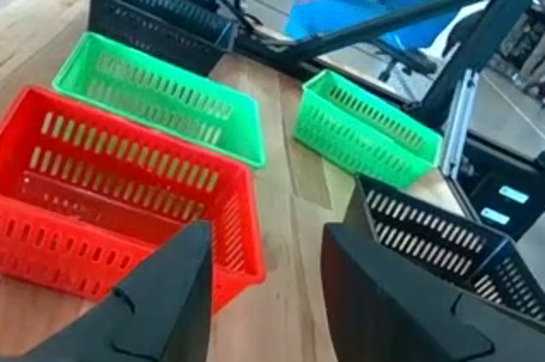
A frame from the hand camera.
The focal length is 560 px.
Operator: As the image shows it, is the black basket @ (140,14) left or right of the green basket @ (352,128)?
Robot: Left.
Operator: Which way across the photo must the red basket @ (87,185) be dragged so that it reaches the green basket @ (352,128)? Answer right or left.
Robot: Right.
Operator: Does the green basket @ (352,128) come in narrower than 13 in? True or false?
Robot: True.
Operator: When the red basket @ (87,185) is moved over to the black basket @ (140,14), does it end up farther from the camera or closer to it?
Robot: Farther.
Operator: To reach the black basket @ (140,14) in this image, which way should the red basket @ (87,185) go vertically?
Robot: Up.
